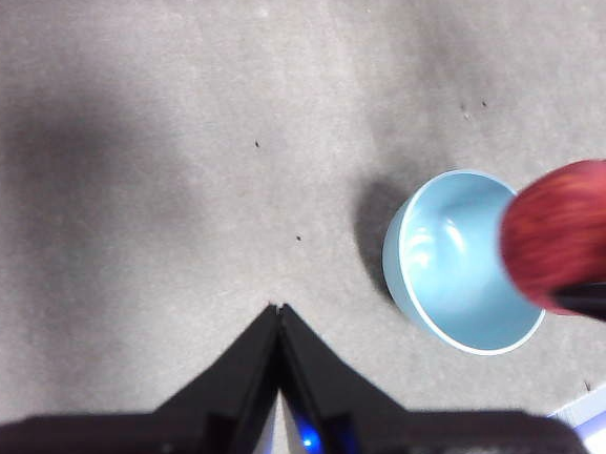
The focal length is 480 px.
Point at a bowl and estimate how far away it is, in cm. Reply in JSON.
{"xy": [448, 266], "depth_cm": 37.0}
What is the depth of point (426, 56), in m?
0.409
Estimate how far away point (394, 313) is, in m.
0.349
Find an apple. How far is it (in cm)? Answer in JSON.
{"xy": [556, 236], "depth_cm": 21.2}
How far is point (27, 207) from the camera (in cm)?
28.2
